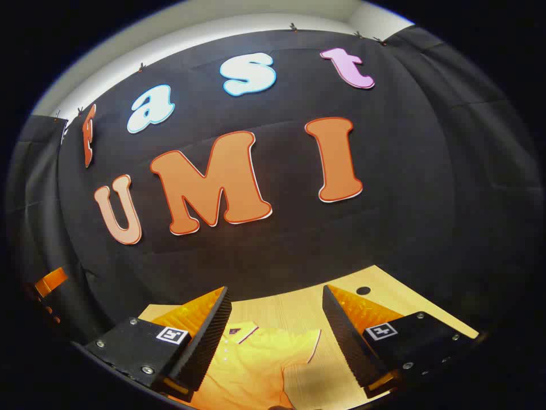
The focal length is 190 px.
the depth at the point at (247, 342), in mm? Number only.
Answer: 391
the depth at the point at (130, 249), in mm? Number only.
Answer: 557
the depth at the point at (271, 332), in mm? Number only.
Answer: 436
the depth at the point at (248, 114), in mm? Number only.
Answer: 516
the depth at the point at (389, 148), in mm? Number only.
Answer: 553
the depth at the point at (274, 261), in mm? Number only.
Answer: 615
